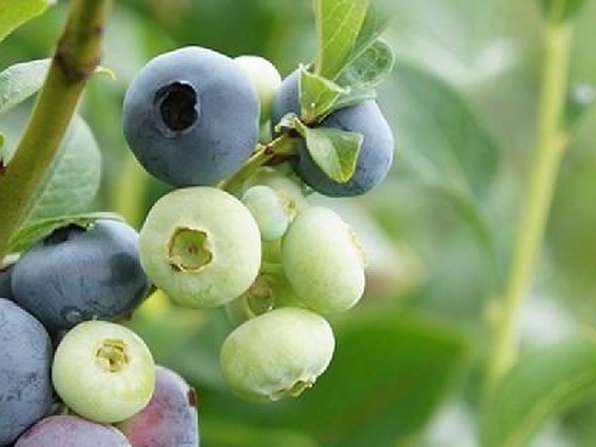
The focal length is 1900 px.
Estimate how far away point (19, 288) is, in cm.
20.8
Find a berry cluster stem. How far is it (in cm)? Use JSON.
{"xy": [261, 161], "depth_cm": 20.8}
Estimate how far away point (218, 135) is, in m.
0.20
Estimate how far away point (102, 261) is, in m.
0.21
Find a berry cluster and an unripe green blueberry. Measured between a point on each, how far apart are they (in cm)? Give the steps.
Berry cluster: pixel (261, 214), depth ~ 20.6 cm
Unripe green blueberry: pixel (201, 247), depth ~ 19.9 cm
Gap in the image plane ~ 0.8 cm
Depth gap = 20.6 - 19.9 = 0.7 cm
Total distance = sqrt(gap in the image plane**2 + depth gap**2) = sqrt(0.8**2 + 0.7**2) = 1.1 cm
